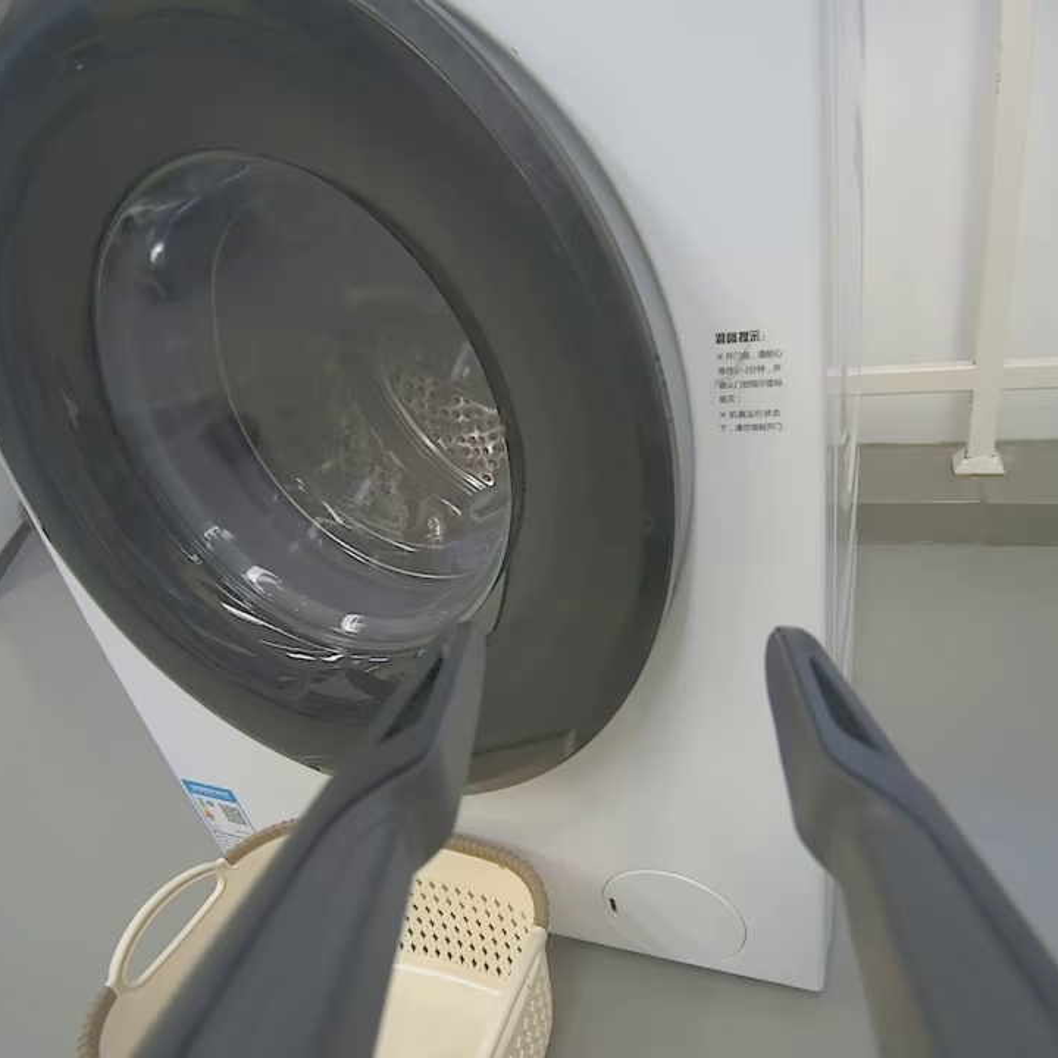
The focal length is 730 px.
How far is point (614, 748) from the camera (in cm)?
45.7
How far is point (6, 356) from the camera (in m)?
0.438
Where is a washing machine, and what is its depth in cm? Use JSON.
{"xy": [372, 262], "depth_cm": 37.7}
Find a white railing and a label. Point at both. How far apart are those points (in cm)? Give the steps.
White railing: at (979, 376), depth: about 107.4 cm
Label: at (751, 362), depth: about 31.9 cm
Difference in the image plane: about 51.7 cm
Depth difference = 107.4 - 31.9 = 75.5 cm
Straight-line distance = sqrt(difference in the image plane^2 + depth difference^2) = sqrt(51.7^2 + 75.5^2) = 91.5 cm
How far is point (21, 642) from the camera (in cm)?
119.3
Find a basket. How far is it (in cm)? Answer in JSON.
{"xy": [469, 986], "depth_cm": 57.8}
